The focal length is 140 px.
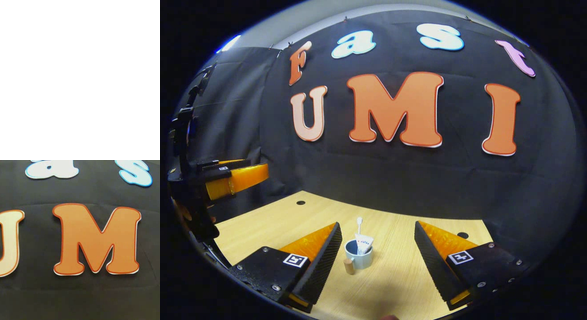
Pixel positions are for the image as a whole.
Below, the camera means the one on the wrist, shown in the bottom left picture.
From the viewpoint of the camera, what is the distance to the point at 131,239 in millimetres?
313

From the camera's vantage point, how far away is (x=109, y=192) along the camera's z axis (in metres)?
0.327

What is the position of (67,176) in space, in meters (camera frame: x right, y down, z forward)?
(-0.022, -0.180, 0.313)

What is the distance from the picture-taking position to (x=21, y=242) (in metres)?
0.291

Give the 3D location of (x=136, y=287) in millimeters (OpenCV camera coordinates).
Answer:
(146, 126, 312)

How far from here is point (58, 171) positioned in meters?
0.310

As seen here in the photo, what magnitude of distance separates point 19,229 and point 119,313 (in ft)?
1.112

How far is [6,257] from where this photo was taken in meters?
0.279

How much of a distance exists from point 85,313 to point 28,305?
0.141 m

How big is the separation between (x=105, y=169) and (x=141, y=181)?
0.101 meters

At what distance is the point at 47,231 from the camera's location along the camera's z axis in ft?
0.993

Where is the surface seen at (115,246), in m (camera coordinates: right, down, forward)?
(0.082, 0.015, 0.309)

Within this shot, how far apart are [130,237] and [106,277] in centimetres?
11.8

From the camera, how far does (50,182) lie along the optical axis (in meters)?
0.310

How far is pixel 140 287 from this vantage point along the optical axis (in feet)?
1.020

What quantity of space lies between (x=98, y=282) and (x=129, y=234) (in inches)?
5.70

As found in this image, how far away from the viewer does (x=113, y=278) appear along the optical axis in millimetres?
309

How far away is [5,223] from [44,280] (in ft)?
0.567
